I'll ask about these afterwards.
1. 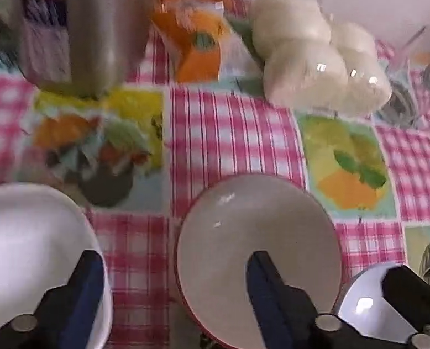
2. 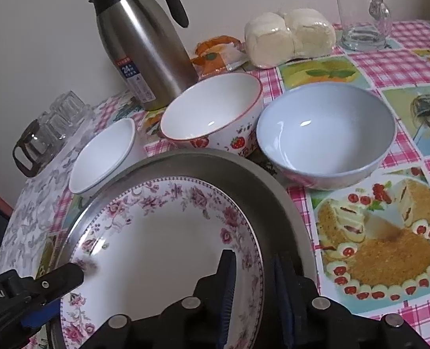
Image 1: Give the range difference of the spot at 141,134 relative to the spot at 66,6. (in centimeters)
About 8.9 centimeters

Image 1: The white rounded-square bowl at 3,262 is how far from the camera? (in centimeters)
About 19.2 centimeters

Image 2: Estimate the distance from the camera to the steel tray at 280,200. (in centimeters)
About 14.1 centimeters

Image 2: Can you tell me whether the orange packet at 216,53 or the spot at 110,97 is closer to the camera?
The orange packet at 216,53

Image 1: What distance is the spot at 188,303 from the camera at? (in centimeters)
About 17.0 centimeters

